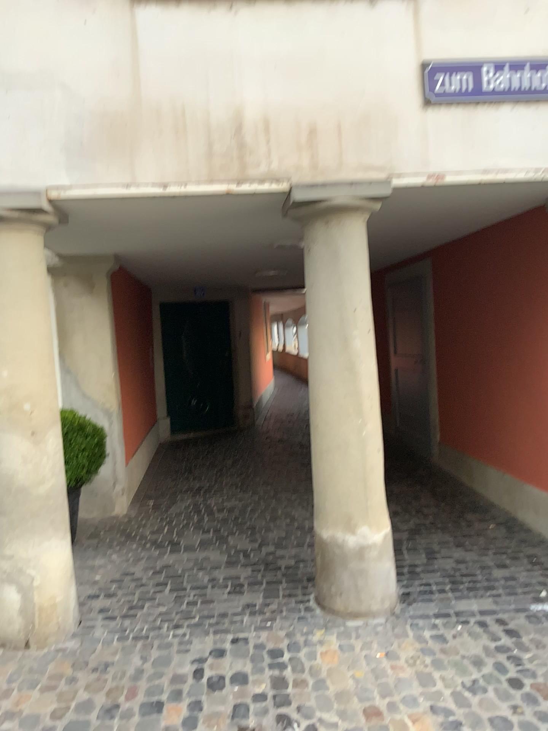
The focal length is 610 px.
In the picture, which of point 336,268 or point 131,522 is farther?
point 131,522

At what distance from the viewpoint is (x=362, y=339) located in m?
3.20

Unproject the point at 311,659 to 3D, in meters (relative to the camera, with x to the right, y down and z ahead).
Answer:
(0.16, 1.35, 2.77)

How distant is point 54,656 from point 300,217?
8.21 ft

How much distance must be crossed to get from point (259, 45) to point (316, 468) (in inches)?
85.1

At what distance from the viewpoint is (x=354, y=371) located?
317 centimetres

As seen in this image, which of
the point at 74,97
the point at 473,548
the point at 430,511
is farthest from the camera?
the point at 430,511

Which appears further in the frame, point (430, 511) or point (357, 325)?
point (430, 511)

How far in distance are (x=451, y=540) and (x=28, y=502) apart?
2693mm

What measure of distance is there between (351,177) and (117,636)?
8.49 feet

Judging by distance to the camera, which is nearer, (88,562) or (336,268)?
(336,268)

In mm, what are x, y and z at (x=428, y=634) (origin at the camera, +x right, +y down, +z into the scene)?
(743, 1313, 2957)

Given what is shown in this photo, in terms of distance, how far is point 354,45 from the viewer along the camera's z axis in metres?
3.06

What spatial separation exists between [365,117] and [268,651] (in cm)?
265

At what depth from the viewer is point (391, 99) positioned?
10.1ft

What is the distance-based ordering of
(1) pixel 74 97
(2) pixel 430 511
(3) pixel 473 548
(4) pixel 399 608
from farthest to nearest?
1. (2) pixel 430 511
2. (3) pixel 473 548
3. (4) pixel 399 608
4. (1) pixel 74 97

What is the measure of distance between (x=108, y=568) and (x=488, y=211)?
350 cm

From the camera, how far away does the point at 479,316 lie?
4.80m

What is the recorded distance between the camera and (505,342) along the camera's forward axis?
14.8ft

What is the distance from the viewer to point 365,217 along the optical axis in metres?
3.24

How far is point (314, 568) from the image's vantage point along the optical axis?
3.56 meters

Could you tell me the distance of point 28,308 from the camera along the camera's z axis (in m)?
3.02

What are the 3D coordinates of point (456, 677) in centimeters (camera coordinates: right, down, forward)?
(77, 133, 260)
